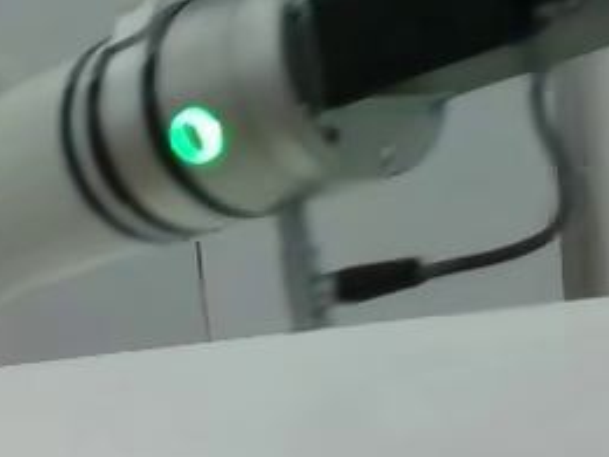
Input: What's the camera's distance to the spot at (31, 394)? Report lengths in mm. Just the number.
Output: 721
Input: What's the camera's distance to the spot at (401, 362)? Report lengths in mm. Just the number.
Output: 703
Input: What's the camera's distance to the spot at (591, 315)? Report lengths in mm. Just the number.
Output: 738
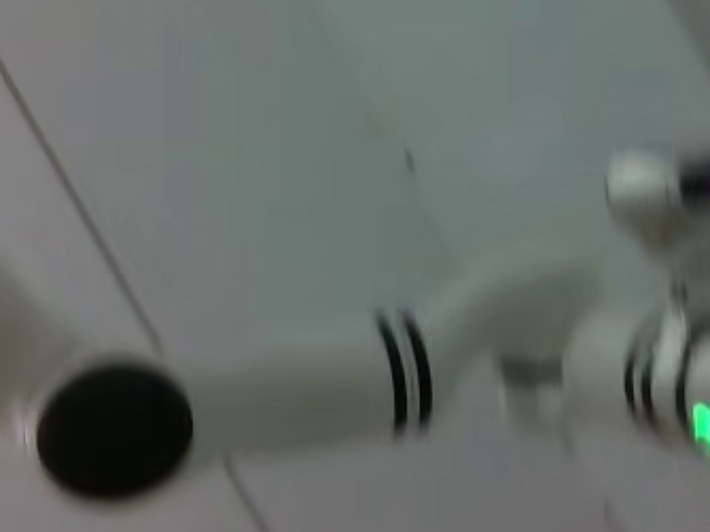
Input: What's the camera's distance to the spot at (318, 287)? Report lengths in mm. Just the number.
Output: 1542
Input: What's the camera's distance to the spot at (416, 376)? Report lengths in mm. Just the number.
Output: 563
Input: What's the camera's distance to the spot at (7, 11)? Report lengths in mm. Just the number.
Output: 1552
